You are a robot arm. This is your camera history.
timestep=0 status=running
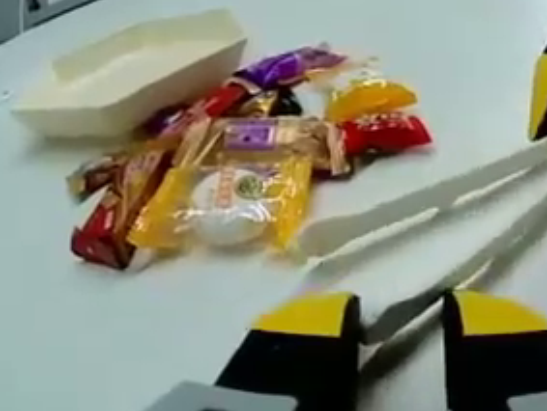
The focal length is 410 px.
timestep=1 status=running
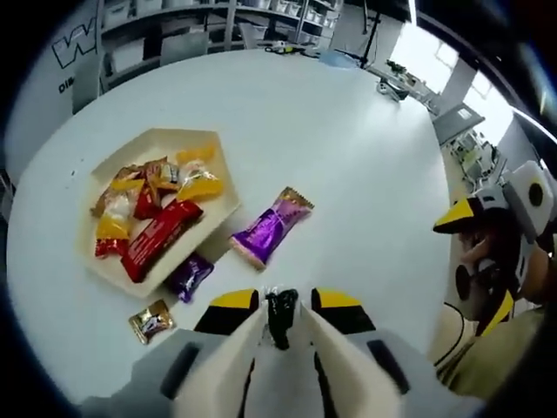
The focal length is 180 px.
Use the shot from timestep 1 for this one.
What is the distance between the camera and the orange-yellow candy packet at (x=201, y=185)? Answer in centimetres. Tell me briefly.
Around 16.7 centimeters.
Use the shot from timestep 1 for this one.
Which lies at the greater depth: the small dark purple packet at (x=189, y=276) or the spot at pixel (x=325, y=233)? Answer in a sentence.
The spot at pixel (x=325, y=233) is the farther one.
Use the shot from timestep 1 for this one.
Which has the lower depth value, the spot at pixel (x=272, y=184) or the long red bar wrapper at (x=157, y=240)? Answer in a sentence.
The long red bar wrapper at (x=157, y=240) is closer.
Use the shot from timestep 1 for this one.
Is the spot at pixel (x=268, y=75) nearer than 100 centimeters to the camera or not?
yes
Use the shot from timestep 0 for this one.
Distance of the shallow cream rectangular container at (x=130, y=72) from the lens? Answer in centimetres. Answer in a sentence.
The camera is 35.3 centimeters from the shallow cream rectangular container at (x=130, y=72).
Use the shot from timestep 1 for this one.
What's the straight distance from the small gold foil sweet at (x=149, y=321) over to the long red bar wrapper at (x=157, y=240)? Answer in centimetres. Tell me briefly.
Estimated: 7.1 centimeters.
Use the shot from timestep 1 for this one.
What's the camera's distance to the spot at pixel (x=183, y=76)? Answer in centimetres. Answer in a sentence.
The camera is 41.3 centimeters from the spot at pixel (x=183, y=76).
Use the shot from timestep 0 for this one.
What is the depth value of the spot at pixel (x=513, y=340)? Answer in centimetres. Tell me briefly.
Roughly 7.3 centimeters from the viewpoint.
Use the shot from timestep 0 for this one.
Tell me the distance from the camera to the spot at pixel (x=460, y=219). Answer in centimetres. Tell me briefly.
Somewhere near 14.7 centimeters.
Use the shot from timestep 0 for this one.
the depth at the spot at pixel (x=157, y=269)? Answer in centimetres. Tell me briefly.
Depth: 16.4 centimeters.
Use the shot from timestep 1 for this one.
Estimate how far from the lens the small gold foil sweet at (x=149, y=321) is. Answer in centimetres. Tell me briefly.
10.1 centimeters.
